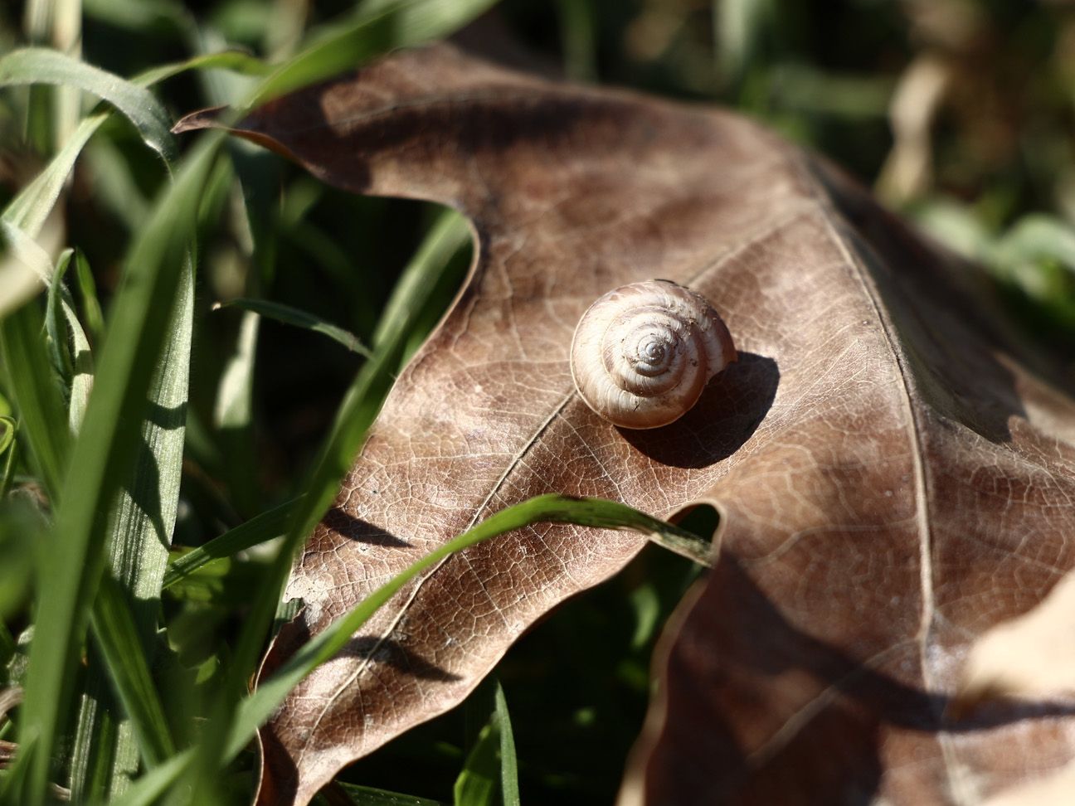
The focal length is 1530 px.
What's the depth to the snail shell @ <647, 352>?
Answer: 11.1cm
closest to cam between pixel <589, 268> and the narrow grass blade @ <143, 547>?
Answer: The narrow grass blade @ <143, 547>
does the camera sit more than 30cm from pixel <741, 360>
Answer: No
What distance is there between the snail shell @ <647, 352> and pixel <589, 268>?
Answer: 2.5cm
How far is pixel <949, 599> from me, looking through this camera?
Answer: 10.2cm
Is distance camera to pixel <768, 282> smaller than 8cm?
Answer: No
Say how far the narrow grass blade @ <143, 547> is from pixel <949, 599>.
Answer: 5.8cm
